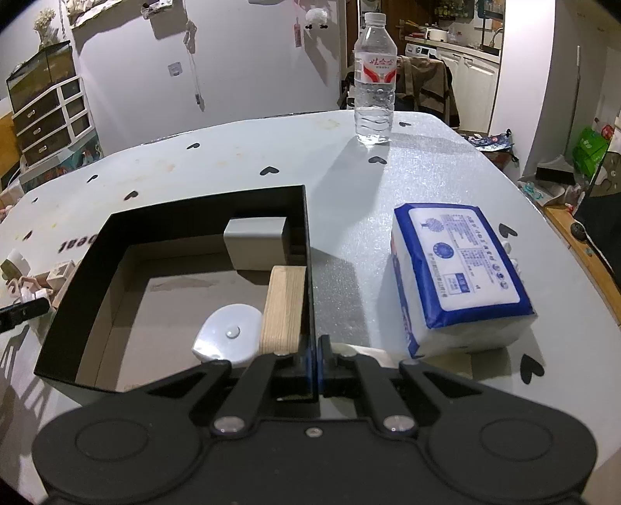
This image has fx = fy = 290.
Work out how far point (x=152, y=361) is from the camera's viewpoint. Measure in cm. Digits only. 19.8
What's the spatial distance between point (x=102, y=308) and point (x=152, y=361)? Measure in cm. Digits only. 7.2
What's the z-distance of point (x=158, y=202) from the camera? Measure in cm. Digits only. 36.1
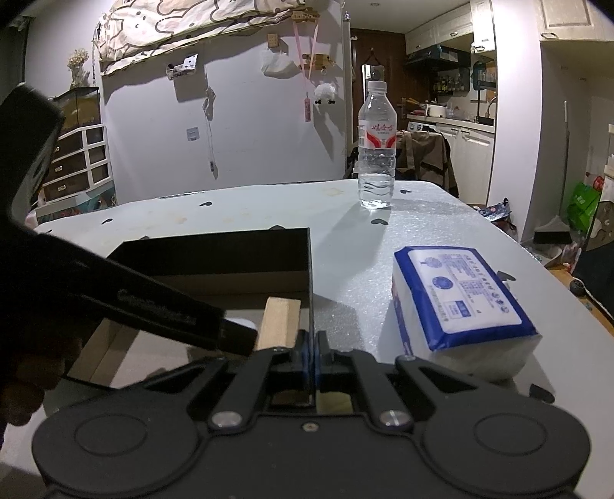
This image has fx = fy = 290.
Work out how far point (x=356, y=158) is from the camera's viewpoint. Measure in cm. Digits only. 111.9
What's the spatial distance between point (x=179, y=161) and point (x=392, y=59)? Measure in cm. Digits only. 278.5
What's the z-distance of point (x=220, y=154) from the camera? Measure in cm. Digits only. 112.3
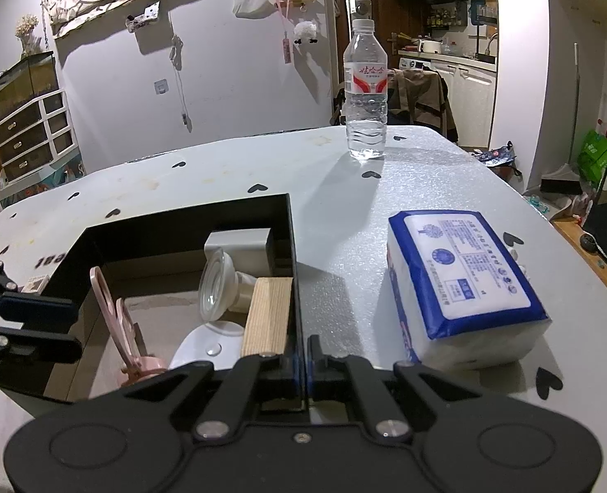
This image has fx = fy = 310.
Work out how far point (x=87, y=195) is from the camera's viewpoint. Measure in cm. Digits only. 49.2
What's the spatial distance between point (x=466, y=205) and point (x=74, y=93)? Measure in cm. Digits only. 144.6
What's the z-distance of point (x=471, y=343) from the camera? Measure in cm. Digits only. 14.5
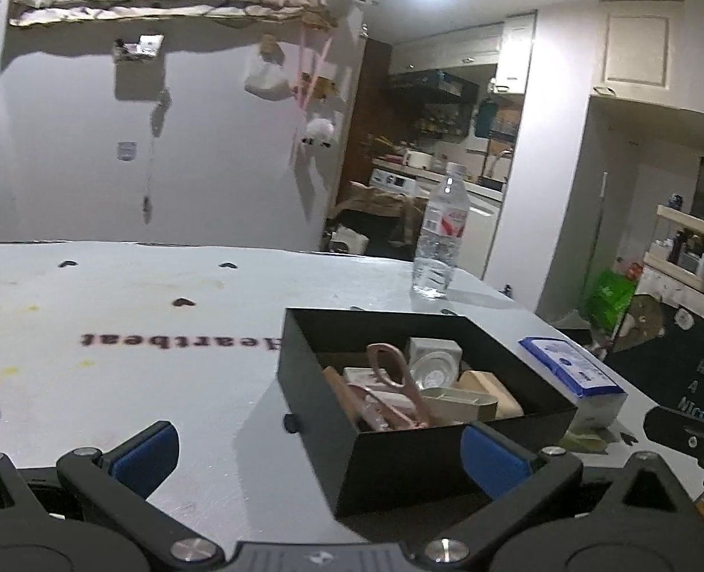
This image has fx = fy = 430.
Work out how far point (x=678, y=315) is from the camera's viewpoint. Measure in cm. Digits only. 127.1
What's the spatial distance between point (x=98, y=402) and point (x=111, y=203)? Measure in cm. Digits only. 104.9
What's the z-distance of point (x=443, y=475) from the camera? Measure in cm. Digits only. 25.9
